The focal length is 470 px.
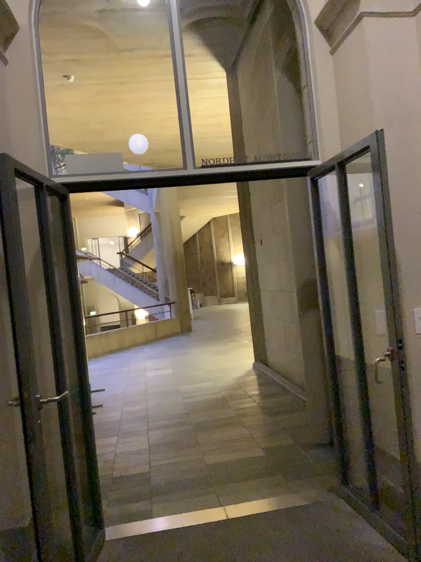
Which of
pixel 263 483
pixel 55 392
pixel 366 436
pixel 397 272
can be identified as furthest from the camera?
pixel 263 483

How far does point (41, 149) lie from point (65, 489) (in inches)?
75.0

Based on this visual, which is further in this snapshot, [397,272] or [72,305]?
[72,305]

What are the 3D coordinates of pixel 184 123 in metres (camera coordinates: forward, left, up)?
(3.05, 0.17, 0.99)

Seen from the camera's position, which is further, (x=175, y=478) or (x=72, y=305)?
(x=175, y=478)

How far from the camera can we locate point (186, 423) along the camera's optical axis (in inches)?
187

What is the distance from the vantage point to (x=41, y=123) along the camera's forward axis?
282 centimetres

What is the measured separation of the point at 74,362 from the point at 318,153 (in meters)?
2.07

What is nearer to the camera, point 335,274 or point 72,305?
point 72,305

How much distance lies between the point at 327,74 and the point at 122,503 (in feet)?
10.5

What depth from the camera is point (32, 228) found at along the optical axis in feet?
7.15

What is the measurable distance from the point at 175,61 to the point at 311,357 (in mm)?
2588

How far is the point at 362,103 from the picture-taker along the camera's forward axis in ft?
8.93

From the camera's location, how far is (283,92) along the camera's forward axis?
4.16m

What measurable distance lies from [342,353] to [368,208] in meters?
0.90

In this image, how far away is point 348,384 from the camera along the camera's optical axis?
3.08m

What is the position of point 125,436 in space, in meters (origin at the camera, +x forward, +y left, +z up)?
(4.51, 0.82, -1.56)

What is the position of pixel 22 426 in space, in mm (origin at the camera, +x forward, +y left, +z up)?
(2059, 826, -664)

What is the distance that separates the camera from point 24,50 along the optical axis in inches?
110

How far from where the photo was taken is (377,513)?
104 inches

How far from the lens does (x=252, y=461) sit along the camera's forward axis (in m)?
3.71

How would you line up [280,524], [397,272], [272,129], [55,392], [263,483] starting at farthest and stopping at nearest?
[272,129]
[263,483]
[280,524]
[55,392]
[397,272]

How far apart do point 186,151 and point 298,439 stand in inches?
104
